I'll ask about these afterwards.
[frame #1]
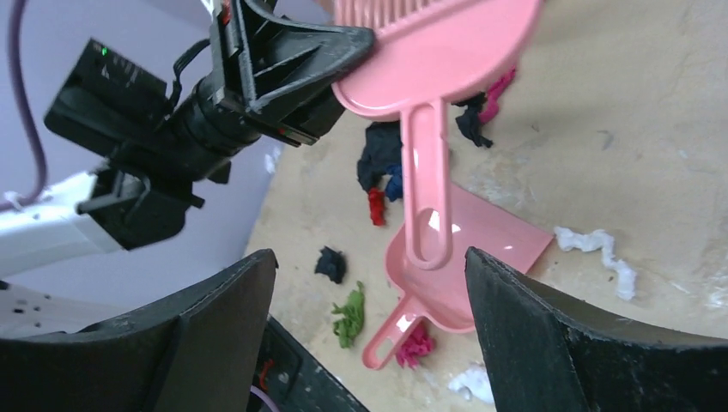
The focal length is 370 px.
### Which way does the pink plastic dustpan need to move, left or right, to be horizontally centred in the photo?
left

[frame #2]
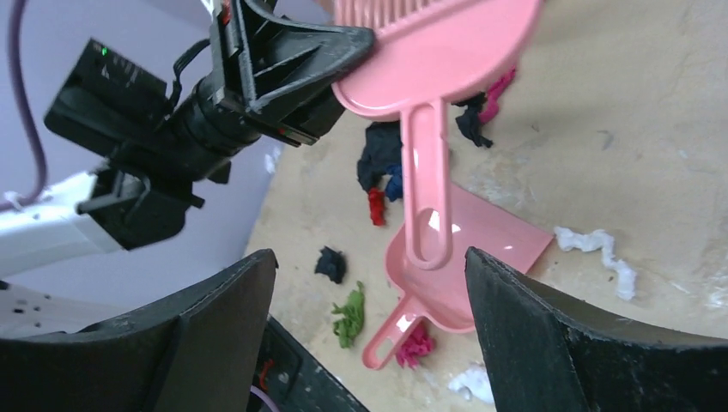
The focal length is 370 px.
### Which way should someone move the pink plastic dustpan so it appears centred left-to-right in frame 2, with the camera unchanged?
left

